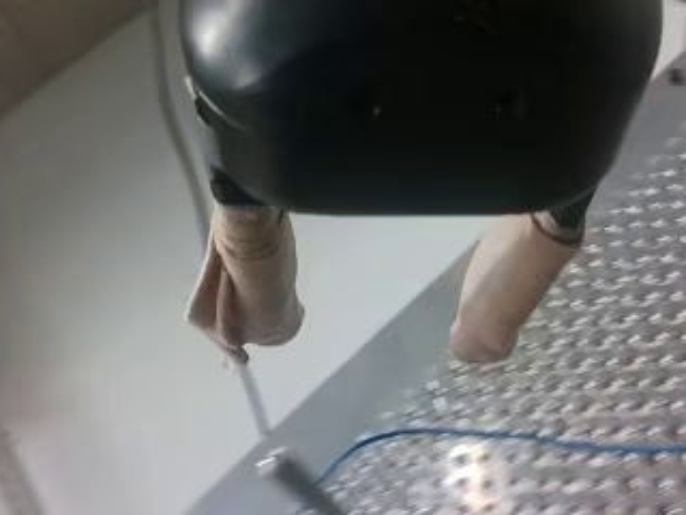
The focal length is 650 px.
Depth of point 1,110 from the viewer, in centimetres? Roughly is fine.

215 cm

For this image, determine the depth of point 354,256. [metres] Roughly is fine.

1.36 m

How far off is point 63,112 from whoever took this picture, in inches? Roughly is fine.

81 in

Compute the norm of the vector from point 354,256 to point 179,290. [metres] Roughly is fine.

0.41 m

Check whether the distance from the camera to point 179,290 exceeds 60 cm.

yes

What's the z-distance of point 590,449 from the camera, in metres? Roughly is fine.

0.35 m

